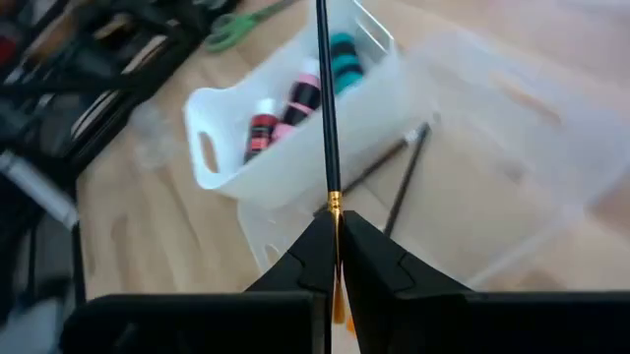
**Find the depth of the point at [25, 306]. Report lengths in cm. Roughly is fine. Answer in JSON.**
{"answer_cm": 50}

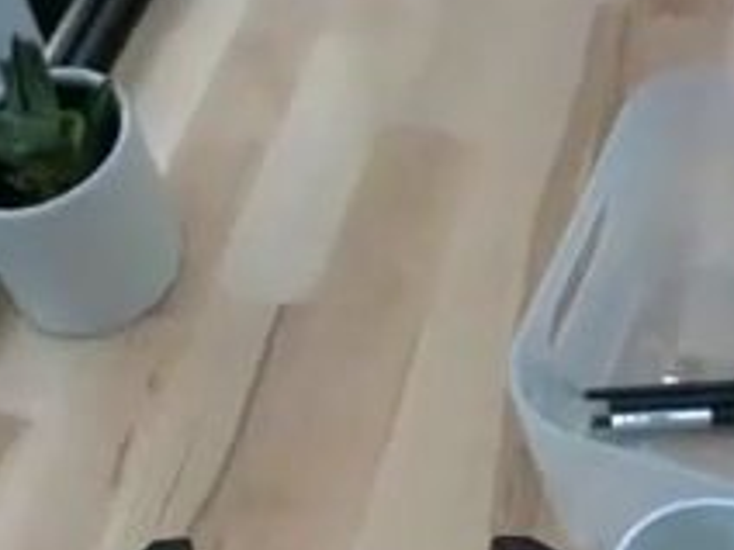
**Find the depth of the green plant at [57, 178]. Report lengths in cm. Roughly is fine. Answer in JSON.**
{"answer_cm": 39}

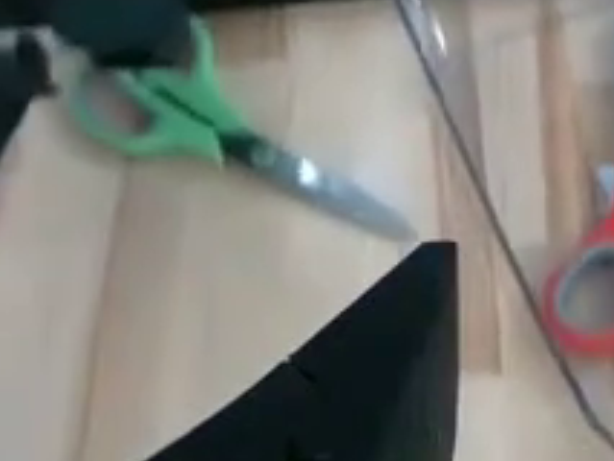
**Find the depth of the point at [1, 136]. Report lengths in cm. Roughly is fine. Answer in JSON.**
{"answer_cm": 33}

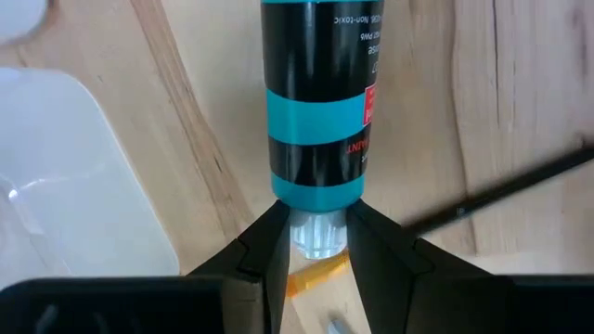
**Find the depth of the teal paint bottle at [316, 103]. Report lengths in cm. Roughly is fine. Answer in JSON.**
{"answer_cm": 8}

